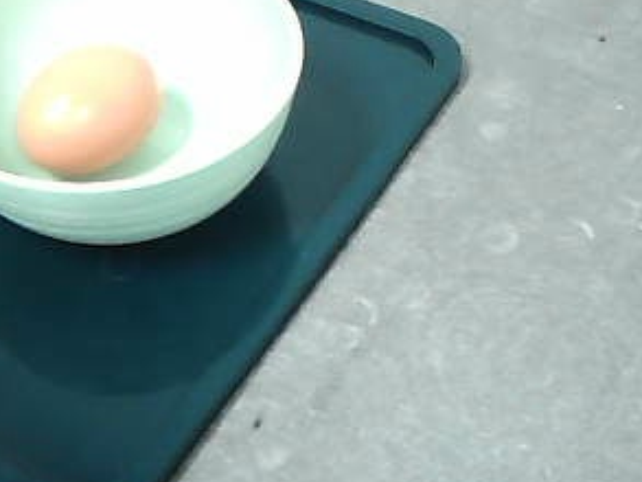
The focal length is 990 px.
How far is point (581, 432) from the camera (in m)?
0.314
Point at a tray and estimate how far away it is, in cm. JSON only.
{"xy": [44, 369], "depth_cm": 32.8}
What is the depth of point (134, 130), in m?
0.357
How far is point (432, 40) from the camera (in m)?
0.419
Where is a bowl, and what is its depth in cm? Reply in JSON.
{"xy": [215, 29], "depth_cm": 37.5}
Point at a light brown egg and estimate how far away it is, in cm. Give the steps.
Position in the image: (88, 108)
Endpoints: (18, 111), (158, 111)
Span in the image = 158 − 18 = 140 px
True span ≈ 5.0 cm
Distance from the camera = focal length × true span / span in the image = 990 × 5.0 / 140 = 35.4 cm
